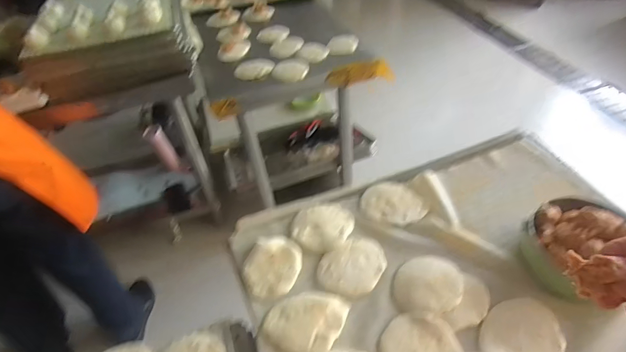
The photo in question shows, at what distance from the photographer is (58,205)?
0.902m

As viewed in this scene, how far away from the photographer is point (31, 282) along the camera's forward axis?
106.1cm

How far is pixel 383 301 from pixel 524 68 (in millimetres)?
2463

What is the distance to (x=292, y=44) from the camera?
1132 mm

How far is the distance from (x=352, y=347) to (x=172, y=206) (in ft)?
4.191

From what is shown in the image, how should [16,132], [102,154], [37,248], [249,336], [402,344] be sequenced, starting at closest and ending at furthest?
1. [402,344]
2. [249,336]
3. [16,132]
4. [37,248]
5. [102,154]

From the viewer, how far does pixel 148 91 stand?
1.068 metres

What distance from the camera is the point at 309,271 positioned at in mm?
558

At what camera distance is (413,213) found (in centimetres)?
61.5

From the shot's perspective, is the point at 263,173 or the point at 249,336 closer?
the point at 249,336

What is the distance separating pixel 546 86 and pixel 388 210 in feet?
7.332

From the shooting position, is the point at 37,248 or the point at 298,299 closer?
the point at 298,299

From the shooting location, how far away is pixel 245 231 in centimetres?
62.0

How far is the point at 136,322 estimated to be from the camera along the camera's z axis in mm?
1313

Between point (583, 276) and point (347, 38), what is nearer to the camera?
point (583, 276)

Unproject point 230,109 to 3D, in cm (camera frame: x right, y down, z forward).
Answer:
(-21.7, -17.5, 100.3)

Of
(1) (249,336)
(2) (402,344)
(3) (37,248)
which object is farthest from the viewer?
(3) (37,248)

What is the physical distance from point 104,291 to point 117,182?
0.515 meters

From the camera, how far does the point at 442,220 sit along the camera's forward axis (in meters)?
0.612

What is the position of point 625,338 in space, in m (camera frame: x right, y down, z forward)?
(0.384, 0.200, 0.468)

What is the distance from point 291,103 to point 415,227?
126.1 centimetres

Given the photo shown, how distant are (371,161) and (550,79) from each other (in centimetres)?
157.2

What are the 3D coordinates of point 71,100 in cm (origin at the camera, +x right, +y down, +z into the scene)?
(-63.7, -19.8, 100.3)
